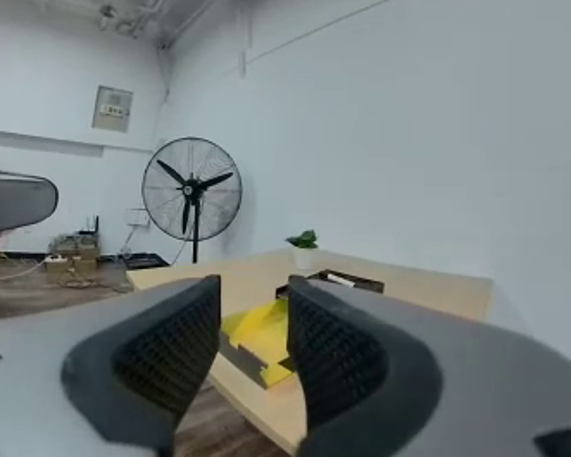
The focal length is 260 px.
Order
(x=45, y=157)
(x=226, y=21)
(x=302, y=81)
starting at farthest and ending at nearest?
(x=45, y=157) > (x=226, y=21) > (x=302, y=81)

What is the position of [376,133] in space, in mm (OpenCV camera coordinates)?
(465, -450, 1214)

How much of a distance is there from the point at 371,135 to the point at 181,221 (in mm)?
1408

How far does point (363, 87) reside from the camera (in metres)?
1.213

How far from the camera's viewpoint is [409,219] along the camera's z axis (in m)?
1.170

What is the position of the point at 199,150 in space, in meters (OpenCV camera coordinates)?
(-0.625, -0.541, 1.760)

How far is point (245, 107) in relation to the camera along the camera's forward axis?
1.843 m

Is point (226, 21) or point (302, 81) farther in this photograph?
point (226, 21)

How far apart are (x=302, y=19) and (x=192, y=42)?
5.764 ft

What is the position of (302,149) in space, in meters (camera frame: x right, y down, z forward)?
(0.110, -0.470, 1.527)

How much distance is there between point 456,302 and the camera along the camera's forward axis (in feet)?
2.653

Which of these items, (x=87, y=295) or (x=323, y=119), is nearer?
(x=323, y=119)

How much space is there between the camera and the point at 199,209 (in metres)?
1.915

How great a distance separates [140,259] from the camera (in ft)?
10.112

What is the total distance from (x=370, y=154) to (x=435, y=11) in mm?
792

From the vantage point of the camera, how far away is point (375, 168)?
49.05 inches

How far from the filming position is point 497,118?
0.849 m

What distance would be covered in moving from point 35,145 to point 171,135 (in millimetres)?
1602

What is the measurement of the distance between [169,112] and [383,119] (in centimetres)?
265.2

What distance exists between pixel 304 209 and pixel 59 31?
3.367 metres

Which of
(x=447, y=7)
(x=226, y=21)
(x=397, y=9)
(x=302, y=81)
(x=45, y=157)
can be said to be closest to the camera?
(x=447, y=7)

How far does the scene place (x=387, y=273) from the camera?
3.683 ft
